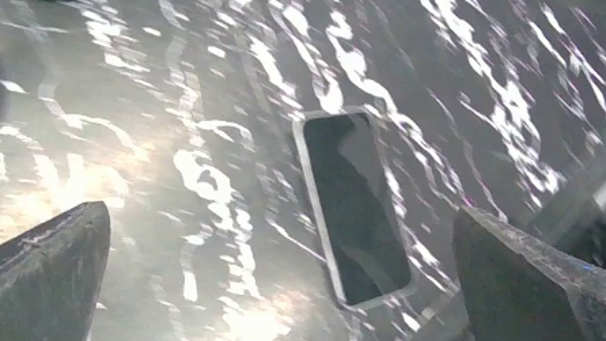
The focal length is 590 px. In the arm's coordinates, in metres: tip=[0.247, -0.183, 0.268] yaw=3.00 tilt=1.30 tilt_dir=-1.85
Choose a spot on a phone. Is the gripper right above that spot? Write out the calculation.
Phone: pixel (340, 152)
Spot straight below the gripper: (99, 316)
Error right in the image ≈ 0.170 m
Error up in the image ≈ 0.135 m
Image right, in the arm's axes = (cos(yaw), sin(yaw)) = (cos(3.00), sin(3.00)) = (-0.990, 0.141)
Image up, in the arm's axes = (-sin(yaw), cos(yaw)) = (-0.141, -0.990)
Move = error right · image right + error up · image up = 0.170 · (-0.990, 0.141) + 0.135 · (-0.141, -0.990) = (-0.187, -0.110) m
Goal = tip + move = (0.247, -0.183) + (-0.187, -0.110) = (0.060, -0.293) m
Distance to move = √((-0.187)² + (-0.110)²) = 0.217 m
Lined up (within 0.02 m)? 0.217 ≥ 0.02, so no
